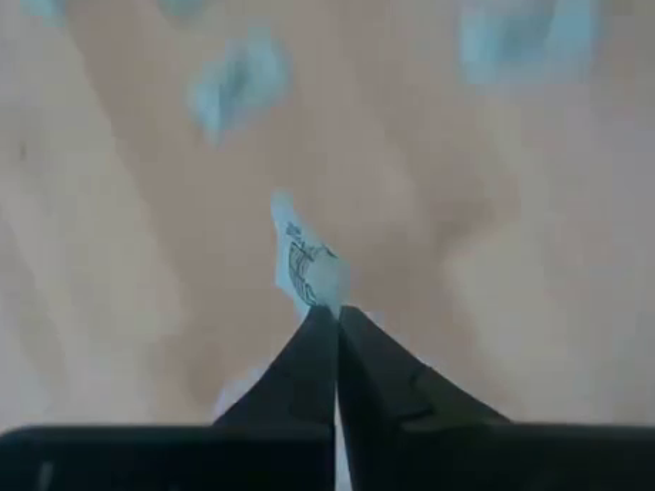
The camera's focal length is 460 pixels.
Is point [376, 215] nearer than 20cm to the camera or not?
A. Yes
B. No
B
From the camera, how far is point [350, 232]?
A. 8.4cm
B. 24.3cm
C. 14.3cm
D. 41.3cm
B
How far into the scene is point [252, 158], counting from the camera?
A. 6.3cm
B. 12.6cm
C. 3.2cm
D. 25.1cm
D
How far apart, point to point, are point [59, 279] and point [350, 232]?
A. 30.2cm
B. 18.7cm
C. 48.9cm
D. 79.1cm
B
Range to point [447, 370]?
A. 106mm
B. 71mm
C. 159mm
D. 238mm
D
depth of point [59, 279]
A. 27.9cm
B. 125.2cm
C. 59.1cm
A
